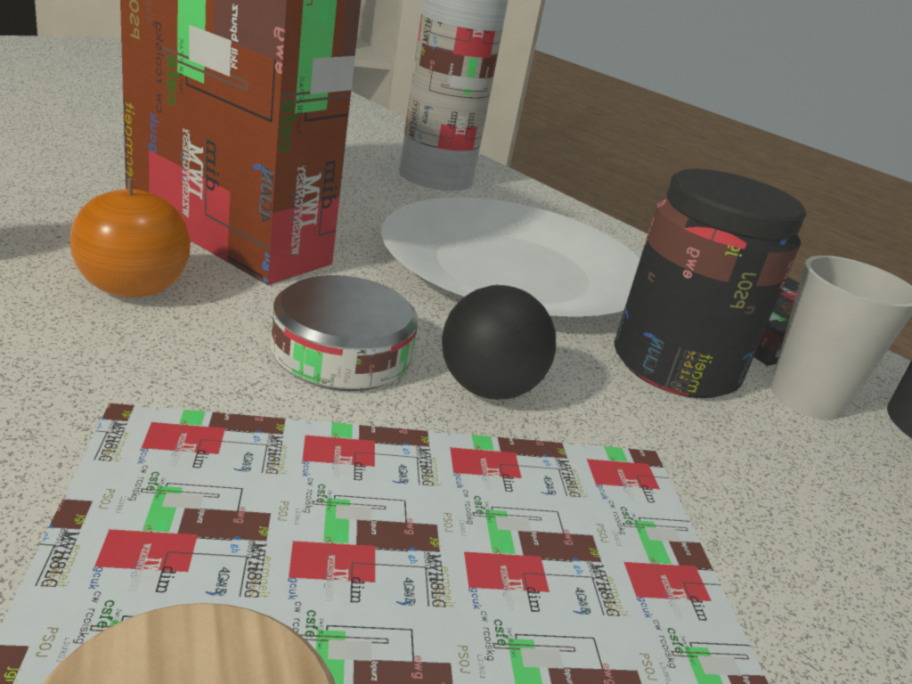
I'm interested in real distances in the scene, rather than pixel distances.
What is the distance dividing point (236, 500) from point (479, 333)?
0.506 ft

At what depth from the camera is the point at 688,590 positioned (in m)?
0.37

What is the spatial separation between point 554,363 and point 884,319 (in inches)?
7.80

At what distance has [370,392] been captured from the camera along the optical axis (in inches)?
18.21

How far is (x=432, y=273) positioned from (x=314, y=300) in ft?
0.43

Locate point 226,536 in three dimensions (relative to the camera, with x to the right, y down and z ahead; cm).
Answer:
(-9.9, 8.4, 34.8)

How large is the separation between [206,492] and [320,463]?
57 millimetres

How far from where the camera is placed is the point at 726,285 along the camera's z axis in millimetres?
475

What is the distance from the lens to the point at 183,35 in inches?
20.64

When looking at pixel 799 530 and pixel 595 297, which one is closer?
pixel 799 530

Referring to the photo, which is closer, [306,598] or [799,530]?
[306,598]

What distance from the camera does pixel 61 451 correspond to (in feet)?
1.24

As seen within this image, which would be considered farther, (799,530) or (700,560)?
(799,530)

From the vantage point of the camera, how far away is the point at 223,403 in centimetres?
43.0

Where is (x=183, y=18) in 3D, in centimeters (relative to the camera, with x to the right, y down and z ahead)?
(-17.5, -20.8, 51.9)

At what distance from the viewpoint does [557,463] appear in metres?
0.43

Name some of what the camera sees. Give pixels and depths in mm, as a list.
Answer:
- can (343,332): 446 mm
- cup (837,334): 492 mm

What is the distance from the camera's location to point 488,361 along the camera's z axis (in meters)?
0.44
